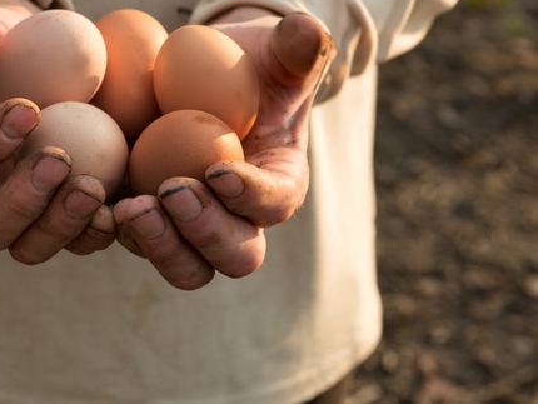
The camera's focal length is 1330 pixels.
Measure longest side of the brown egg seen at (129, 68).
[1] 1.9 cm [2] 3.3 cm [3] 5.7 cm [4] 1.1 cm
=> 3
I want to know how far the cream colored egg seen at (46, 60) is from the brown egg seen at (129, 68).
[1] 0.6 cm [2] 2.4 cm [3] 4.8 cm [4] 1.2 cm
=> 3
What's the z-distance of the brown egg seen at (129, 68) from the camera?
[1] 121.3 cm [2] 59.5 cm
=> 2
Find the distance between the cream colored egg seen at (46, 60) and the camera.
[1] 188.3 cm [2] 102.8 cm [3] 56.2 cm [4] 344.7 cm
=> 3
